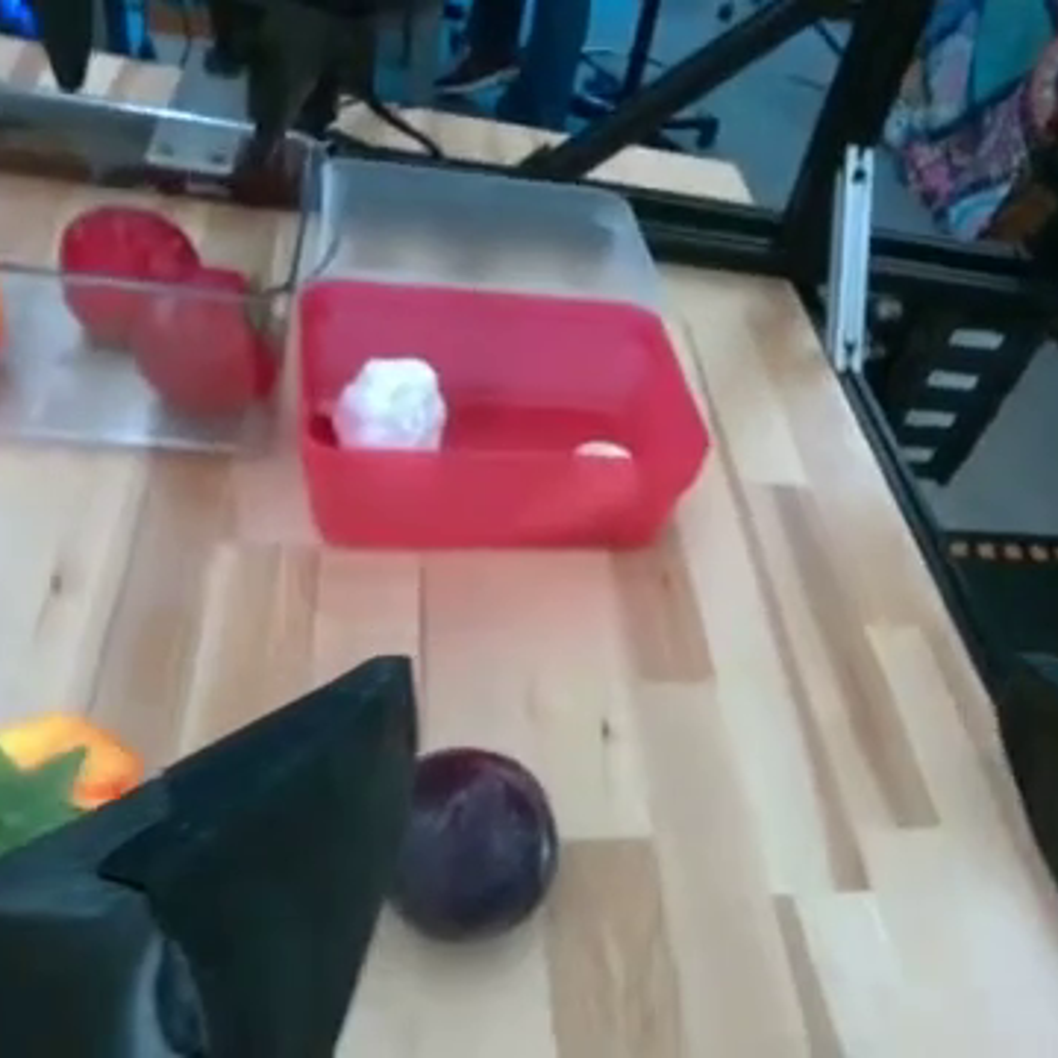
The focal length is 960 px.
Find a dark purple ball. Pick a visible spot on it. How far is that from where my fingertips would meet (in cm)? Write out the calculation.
Where the fingertips would meet: at (711, 706), depth ≈ 11.0 cm
Dark purple ball: at (480, 833), depth ≈ 30.4 cm
Forward = object depth - fingertip depth = 30.4 - 11.0 = 19.4 cm
Right of the fingertips ≈ -5.6 cm
Down from the fingertips ≈ 7.5 cm
Straight-line distance = sqrt(forward^2 + right^2 + down^2) = sqrt(19.4^2 + (-5.6)^2 + 7.5^2) = 21.5 cm
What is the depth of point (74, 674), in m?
0.36
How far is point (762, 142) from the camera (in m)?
2.98
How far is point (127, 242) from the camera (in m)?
0.46
